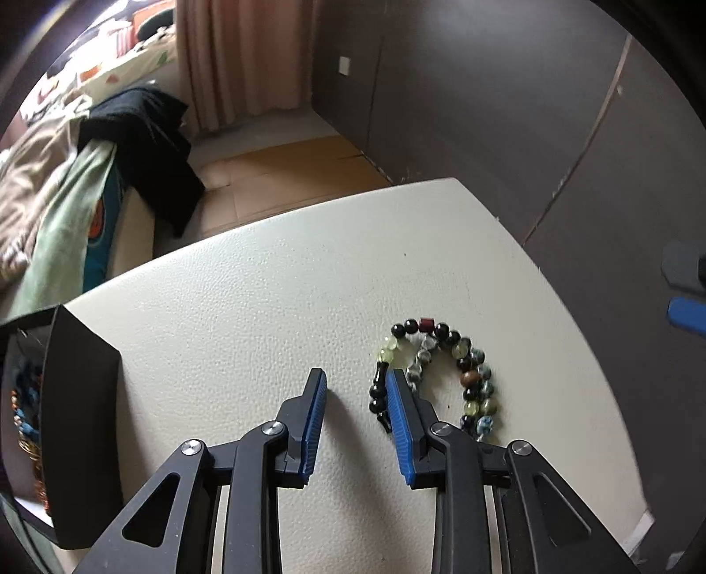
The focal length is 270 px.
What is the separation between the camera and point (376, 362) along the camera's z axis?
13.6cm

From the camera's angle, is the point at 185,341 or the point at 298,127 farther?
the point at 298,127

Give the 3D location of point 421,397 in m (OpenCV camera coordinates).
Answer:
(0.033, 0.045, 0.128)

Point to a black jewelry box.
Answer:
[66, 420]

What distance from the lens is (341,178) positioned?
928 mm

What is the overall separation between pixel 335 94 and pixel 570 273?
1232 mm

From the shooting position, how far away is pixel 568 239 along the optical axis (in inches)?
15.88

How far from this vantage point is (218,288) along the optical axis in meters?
0.149

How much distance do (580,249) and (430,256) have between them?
44.8cm

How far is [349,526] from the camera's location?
0.309 ft

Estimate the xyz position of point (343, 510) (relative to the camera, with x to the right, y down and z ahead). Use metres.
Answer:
(-0.006, 0.092, 0.098)

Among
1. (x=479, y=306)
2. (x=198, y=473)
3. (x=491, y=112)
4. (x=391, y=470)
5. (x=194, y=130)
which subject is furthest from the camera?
(x=194, y=130)

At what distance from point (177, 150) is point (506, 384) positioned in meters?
1.009

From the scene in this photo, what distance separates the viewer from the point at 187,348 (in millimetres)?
129

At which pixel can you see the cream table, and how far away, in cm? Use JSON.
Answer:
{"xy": [265, 287], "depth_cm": 15.2}

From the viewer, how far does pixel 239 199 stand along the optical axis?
84.2cm

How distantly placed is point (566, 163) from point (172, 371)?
24.37 inches

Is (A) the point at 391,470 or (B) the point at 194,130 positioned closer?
(A) the point at 391,470

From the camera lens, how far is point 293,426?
3.13 inches

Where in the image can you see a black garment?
(146, 146)
